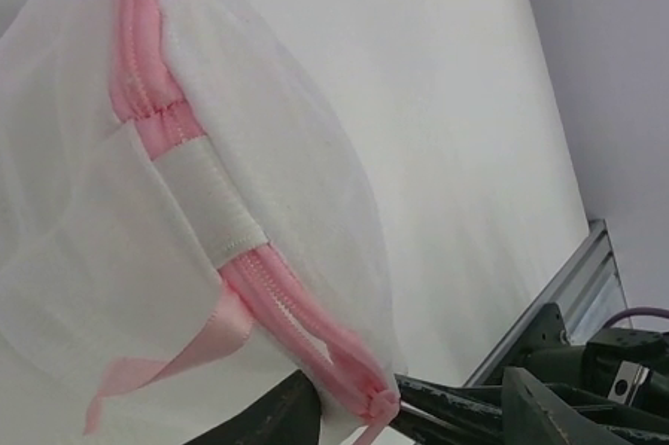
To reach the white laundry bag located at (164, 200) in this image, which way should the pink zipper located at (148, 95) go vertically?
Down.
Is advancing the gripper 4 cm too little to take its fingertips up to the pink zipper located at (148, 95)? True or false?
False.
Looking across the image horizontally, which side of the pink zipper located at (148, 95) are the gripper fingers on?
Right.
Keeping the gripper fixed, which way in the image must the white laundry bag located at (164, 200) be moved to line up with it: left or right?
Right.
